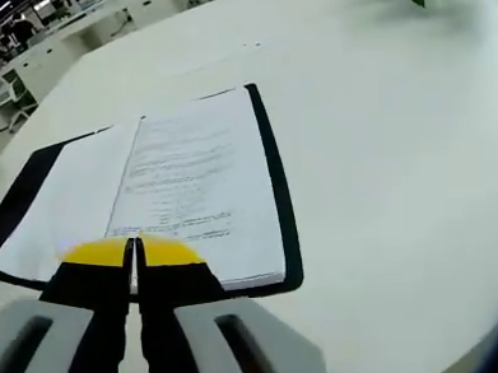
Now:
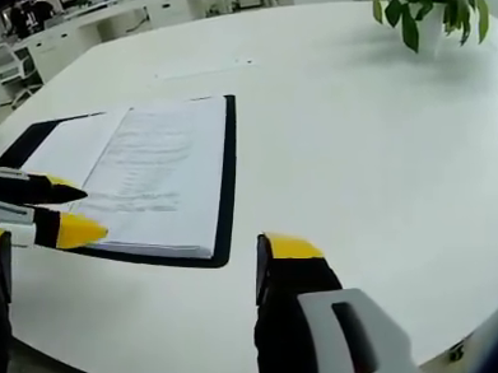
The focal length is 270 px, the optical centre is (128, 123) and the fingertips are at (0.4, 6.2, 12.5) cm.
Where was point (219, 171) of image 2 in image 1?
[267, 175]
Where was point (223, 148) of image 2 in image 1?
[263, 147]
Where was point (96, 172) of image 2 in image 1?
[121, 201]
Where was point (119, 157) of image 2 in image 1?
[144, 178]
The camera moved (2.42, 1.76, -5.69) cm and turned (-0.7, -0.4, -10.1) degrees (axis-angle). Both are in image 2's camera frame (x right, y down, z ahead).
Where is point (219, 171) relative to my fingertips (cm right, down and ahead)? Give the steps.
In image 1: (267, 175)
Lens distortion: too large to triangulate
Estimated depth ≈ 30.0 cm
Right of the camera ≈ 10.7 cm
Down from the camera ≈ 5.7 cm
From the fingertips = (right, down, depth) - fingertips = (10.7, 5.7, 30.0) - (0.4, 6.2, 12.5) = (10.3, -0.5, 17.5) cm
If I closed now, would that point be between the fingertips? no
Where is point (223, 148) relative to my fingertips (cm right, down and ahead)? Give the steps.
In image 1: (263, 147)
Lens distortion: too large to triangulate
Estimated depth ≈ 33.4 cm
Right of the camera ≈ 12.3 cm
Down from the camera ≈ 3.3 cm
From the fingertips = (right, down, depth) - fingertips = (12.3, 3.3, 33.4) - (0.4, 6.2, 12.5) = (11.9, -2.9, 20.9) cm
If I closed now, would that point be between the fingertips? no
